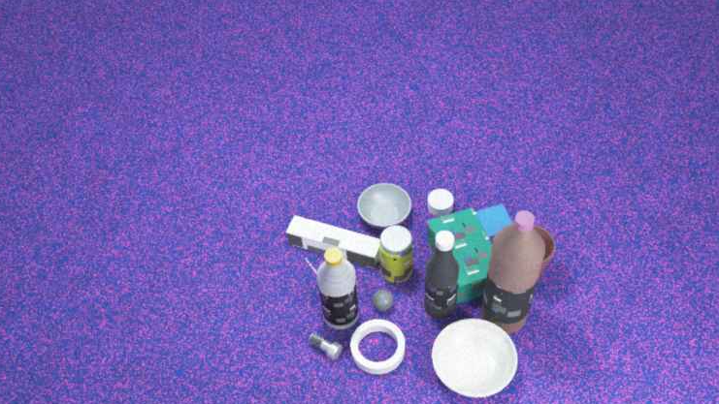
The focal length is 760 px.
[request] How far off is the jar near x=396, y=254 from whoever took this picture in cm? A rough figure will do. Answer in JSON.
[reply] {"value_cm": 141}
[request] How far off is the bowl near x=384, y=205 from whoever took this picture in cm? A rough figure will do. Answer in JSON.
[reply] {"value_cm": 161}
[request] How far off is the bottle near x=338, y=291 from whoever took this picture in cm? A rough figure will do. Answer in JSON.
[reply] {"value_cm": 133}
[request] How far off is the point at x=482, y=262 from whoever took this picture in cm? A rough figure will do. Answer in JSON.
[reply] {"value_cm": 144}
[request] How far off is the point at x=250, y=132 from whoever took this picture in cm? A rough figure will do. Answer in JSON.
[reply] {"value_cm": 176}
